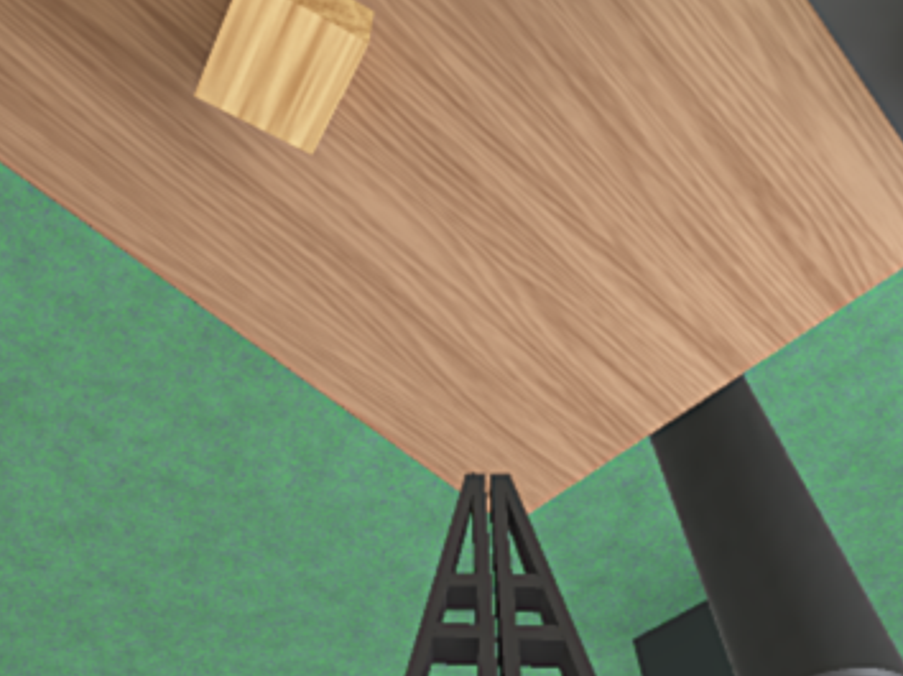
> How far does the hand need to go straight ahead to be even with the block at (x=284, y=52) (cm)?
approx. 13.0 centimetres
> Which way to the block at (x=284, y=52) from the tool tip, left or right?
left
